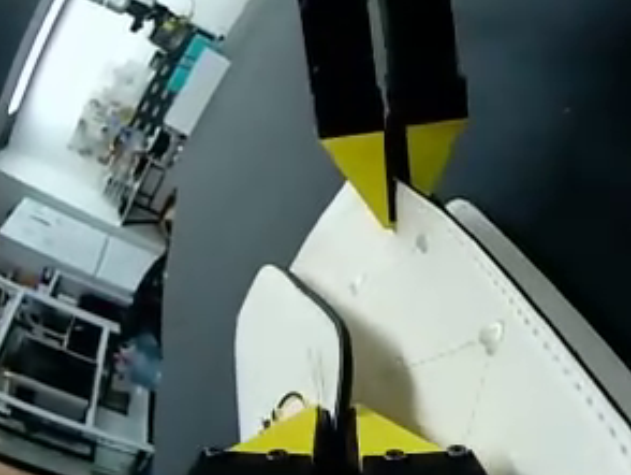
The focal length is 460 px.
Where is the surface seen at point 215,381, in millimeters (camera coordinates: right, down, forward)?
(-95, 135, 408)

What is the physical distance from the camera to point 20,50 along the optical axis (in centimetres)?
434.2

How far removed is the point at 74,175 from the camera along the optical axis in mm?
5343

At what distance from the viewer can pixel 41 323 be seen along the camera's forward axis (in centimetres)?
368.9

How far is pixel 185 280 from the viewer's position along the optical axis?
26.65 inches

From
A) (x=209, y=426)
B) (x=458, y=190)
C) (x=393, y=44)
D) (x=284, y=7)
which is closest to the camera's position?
(x=393, y=44)

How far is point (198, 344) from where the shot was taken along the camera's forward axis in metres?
0.50

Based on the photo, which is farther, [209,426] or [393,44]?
[209,426]

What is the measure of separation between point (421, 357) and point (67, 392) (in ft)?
12.78

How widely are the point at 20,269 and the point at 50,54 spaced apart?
8.989 feet

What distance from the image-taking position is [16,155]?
196.93 inches

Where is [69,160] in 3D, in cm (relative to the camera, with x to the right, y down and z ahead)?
(-323.0, -102.6, 529.8)

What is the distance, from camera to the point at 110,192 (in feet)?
17.58

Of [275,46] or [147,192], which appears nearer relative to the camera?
[275,46]

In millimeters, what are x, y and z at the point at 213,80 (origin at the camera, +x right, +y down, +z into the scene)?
(-366, -558, 1529)

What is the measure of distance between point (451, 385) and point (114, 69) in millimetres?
5849

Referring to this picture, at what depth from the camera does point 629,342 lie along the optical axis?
0.12m

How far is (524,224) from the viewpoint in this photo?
176mm

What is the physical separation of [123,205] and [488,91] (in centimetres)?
567.2

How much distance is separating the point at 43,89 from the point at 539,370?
629.2 cm

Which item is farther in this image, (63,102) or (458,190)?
(63,102)

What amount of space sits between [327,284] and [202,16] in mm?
5451

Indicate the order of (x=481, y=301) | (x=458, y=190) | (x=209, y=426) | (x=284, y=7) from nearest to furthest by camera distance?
(x=481, y=301), (x=458, y=190), (x=209, y=426), (x=284, y=7)
